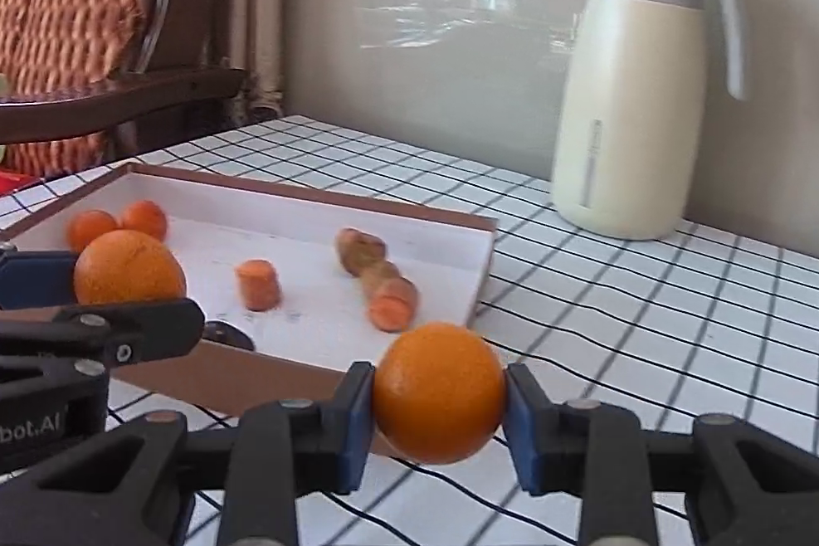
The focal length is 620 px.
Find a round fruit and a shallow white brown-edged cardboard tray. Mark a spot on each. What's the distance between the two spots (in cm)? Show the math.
Round fruit: pixel (438, 388), depth ≈ 12.8 cm
Shallow white brown-edged cardboard tray: pixel (221, 220), depth ≈ 50.1 cm
Difference in the image plane ≈ 18.8 cm
Depth difference = 50.1 − 12.8 = 37.3 cm
Straight-line distance = √(difference in the image plane² + depth difference²) = √(18.8² + 37.3²) = 41.8 cm
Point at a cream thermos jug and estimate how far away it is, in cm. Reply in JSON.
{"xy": [627, 142], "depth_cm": 51.5}
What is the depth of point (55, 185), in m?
0.565
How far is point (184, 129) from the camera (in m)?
0.819
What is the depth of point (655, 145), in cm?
51.3
